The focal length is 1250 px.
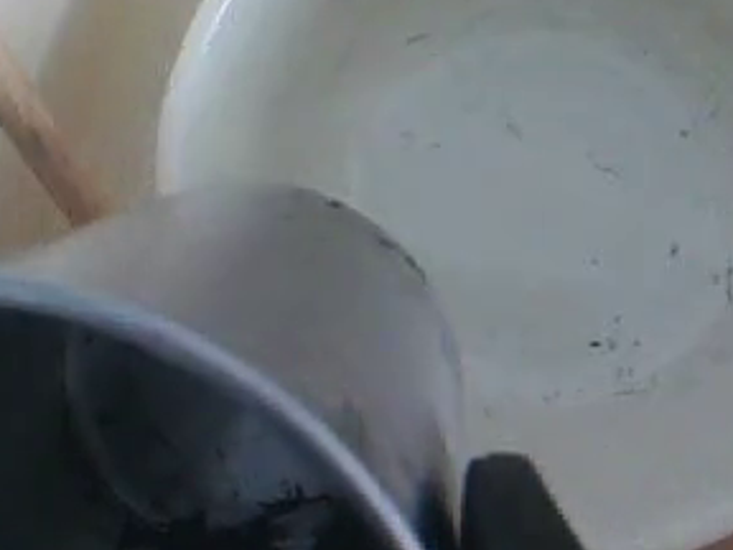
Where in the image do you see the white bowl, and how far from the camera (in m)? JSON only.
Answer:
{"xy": [581, 148], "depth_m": 0.260}

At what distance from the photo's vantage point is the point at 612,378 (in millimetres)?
252

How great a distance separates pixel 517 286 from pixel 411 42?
56 mm

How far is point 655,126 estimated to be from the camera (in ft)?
0.846

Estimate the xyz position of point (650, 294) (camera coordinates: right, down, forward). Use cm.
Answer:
(5.8, 0.4, 25.4)

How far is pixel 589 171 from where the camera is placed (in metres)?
0.260

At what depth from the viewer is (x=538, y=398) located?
0.825ft

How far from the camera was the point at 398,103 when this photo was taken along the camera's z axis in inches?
10.37

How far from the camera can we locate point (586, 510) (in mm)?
218

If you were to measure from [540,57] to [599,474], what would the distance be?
8.9 centimetres

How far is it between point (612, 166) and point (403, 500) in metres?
0.169

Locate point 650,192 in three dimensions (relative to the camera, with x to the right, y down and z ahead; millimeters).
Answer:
(59, -17, 257)

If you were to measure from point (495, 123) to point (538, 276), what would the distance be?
0.034 meters

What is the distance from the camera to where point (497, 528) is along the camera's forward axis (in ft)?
0.330

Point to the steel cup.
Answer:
(31, 502)

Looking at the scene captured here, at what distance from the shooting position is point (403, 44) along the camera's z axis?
0.260 meters
